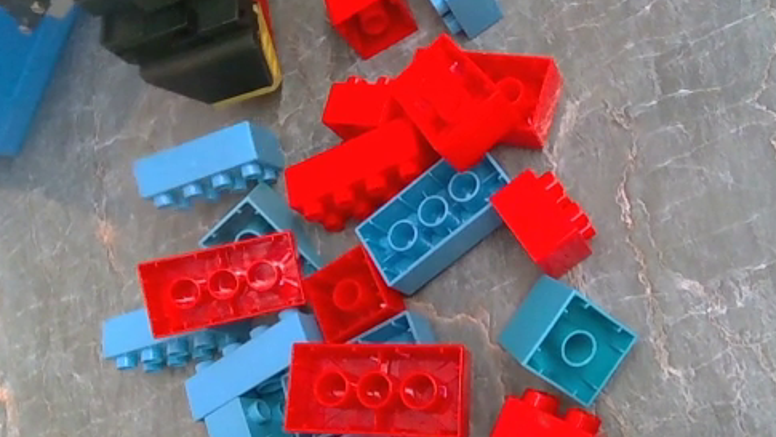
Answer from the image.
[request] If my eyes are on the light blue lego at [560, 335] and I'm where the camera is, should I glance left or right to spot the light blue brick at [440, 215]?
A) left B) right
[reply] A) left
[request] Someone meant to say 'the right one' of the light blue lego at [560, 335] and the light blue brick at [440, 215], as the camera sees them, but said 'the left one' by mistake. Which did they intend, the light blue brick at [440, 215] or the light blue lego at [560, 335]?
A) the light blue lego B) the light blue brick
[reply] A) the light blue lego
